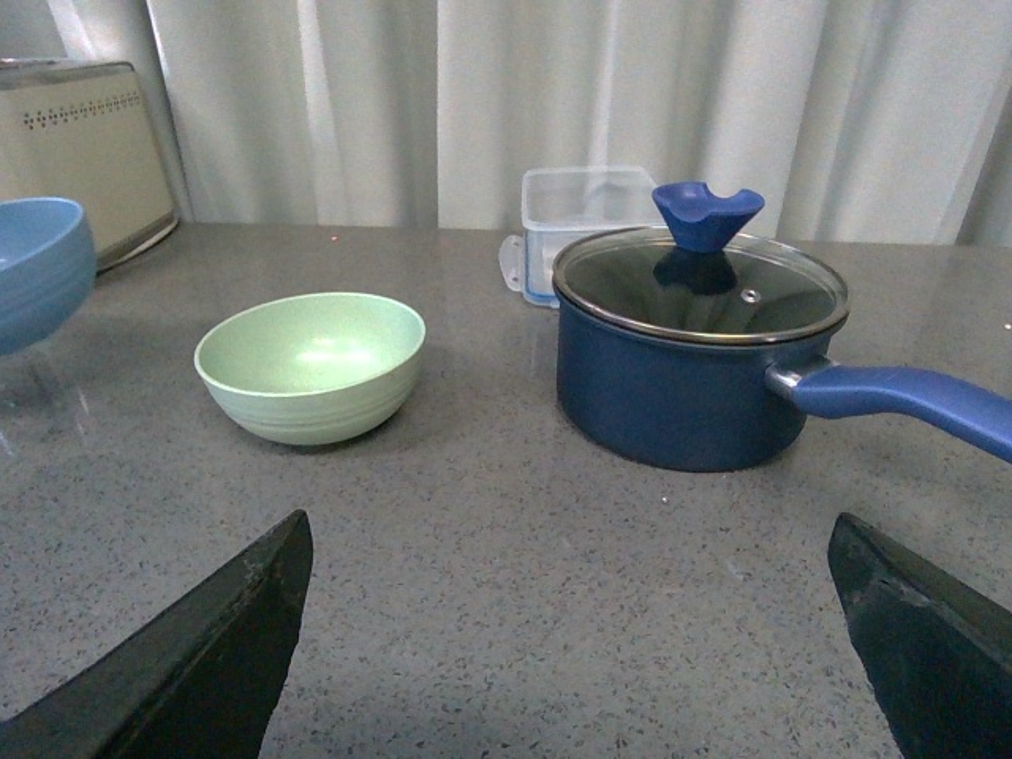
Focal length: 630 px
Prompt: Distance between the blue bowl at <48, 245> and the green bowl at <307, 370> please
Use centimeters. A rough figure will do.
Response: 16 cm

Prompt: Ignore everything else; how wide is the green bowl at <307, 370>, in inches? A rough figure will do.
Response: 5 in

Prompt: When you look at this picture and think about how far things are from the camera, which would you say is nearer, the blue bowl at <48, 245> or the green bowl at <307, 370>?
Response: the blue bowl

